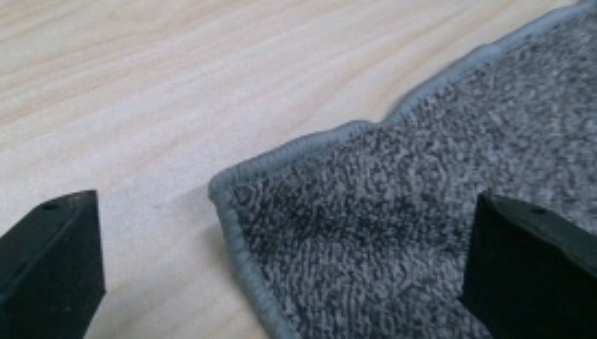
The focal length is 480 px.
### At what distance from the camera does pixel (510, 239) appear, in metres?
0.086

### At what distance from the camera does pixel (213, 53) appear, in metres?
0.153

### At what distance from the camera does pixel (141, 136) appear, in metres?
0.133

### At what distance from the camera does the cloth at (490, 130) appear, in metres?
0.162

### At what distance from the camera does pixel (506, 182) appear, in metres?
0.144

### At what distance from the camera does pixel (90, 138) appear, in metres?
0.128

